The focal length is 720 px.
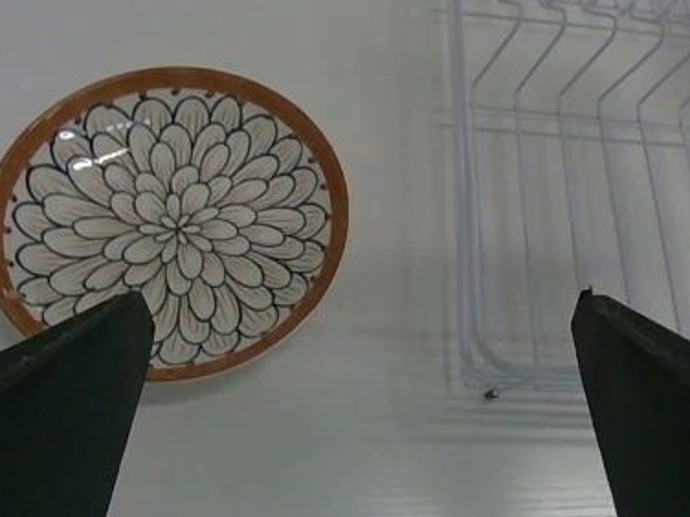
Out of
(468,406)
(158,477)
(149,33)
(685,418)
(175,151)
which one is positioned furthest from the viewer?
(149,33)

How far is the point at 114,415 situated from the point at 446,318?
1.037 feet

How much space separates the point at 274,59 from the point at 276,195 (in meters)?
0.121

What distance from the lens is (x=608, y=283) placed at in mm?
452

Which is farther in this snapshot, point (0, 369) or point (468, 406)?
point (468, 406)

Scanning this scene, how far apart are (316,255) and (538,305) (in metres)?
0.141

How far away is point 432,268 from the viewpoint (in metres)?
0.448

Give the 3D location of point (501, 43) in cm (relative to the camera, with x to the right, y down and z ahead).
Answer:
(11.8, -16.2, 52.6)

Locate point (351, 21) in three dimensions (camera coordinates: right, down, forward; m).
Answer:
(0.005, -0.180, 0.538)

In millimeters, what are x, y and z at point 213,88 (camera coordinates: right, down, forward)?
(-85, -110, 467)

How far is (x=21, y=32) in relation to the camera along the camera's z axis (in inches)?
20.06

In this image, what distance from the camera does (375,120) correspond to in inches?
19.56

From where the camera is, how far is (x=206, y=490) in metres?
0.382

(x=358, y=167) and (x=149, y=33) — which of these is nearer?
(x=358, y=167)

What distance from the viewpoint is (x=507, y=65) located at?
52.9 cm

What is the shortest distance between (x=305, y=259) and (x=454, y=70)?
0.193 meters

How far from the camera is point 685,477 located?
3.77 inches

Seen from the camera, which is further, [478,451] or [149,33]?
[149,33]

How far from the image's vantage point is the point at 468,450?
15.75 inches

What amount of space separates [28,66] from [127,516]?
0.307 m

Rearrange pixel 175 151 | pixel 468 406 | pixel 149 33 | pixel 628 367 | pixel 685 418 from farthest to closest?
pixel 149 33 > pixel 175 151 > pixel 468 406 > pixel 628 367 > pixel 685 418

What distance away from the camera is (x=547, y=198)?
47.8 cm

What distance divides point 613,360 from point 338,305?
0.312 m
